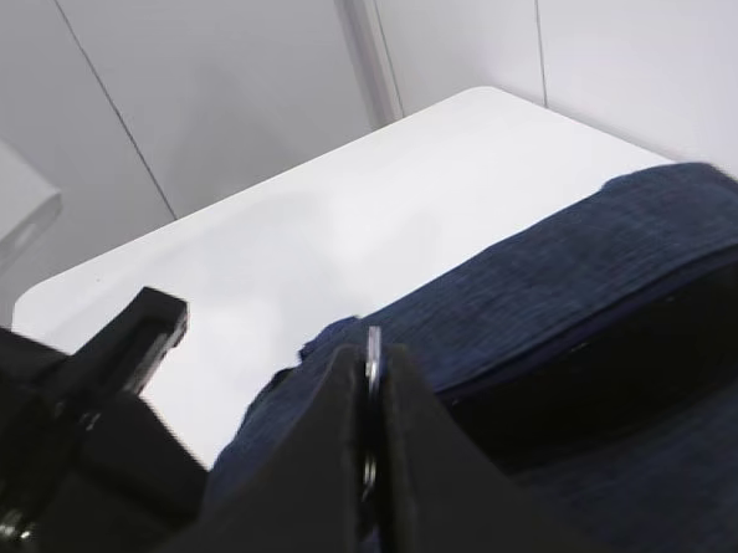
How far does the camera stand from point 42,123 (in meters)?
1.053

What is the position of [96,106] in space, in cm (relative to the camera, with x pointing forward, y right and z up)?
(106.8, -47.5, 29.7)

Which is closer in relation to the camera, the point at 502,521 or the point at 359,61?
the point at 502,521

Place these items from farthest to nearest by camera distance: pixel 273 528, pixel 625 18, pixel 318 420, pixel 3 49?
pixel 3 49, pixel 625 18, pixel 318 420, pixel 273 528

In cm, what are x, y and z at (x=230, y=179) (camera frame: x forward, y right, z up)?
(121.1, -27.5, 19.3)

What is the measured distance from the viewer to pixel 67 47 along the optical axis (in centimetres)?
100.7

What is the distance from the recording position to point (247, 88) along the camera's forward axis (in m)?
1.122

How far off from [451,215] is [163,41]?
0.721m

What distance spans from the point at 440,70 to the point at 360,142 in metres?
0.242

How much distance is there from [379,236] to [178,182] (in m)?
0.736

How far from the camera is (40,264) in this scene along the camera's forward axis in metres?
1.169

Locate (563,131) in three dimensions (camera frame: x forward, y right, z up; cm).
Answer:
(63.7, 20.4, 15.3)

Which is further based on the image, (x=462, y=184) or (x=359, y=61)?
(x=359, y=61)

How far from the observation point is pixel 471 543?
62mm

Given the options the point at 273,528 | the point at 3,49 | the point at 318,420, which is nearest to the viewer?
the point at 273,528

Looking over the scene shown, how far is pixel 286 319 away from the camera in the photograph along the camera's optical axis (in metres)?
0.523

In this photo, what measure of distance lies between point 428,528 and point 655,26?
548 millimetres

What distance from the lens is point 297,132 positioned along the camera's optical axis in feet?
3.919

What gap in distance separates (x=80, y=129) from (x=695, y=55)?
0.976m

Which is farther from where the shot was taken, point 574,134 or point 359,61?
point 359,61

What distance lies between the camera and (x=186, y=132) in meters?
1.140

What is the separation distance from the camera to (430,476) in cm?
7.6

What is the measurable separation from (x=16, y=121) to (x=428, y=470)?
1167 millimetres
